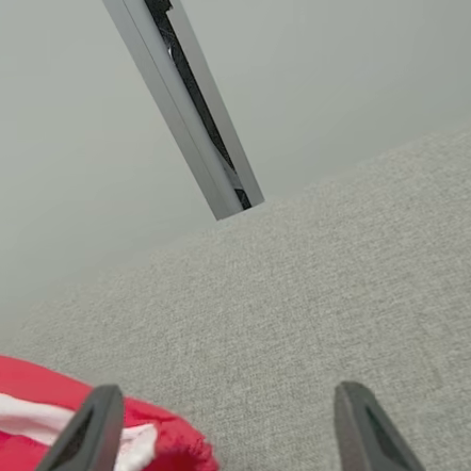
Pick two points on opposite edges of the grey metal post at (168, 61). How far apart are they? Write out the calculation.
True size: about 6.5 cm
Opposite edges: (141, 76), (199, 46)
Size in the image = sqrt((199 - 141)^2 + (76 - 46)^2) = 65 px
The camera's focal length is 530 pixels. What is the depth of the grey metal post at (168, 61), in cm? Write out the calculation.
Depth = focal length * true size / size in the image = 530 * 6.5 / 65 = 53.0 cm
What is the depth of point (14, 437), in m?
0.207
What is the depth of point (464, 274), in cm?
19.5
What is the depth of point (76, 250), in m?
0.646
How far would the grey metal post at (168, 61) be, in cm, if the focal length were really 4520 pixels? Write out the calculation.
Depth = focal length * true size / size in the image = 4520 * 6.5 / 65 = 452.0 cm
